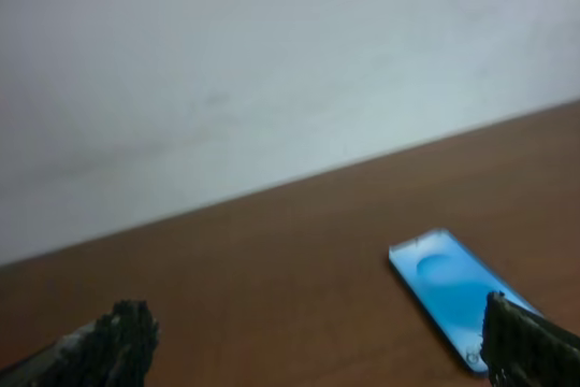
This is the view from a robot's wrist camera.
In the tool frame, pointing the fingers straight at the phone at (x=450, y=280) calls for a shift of 12 cm right and 15 cm down.
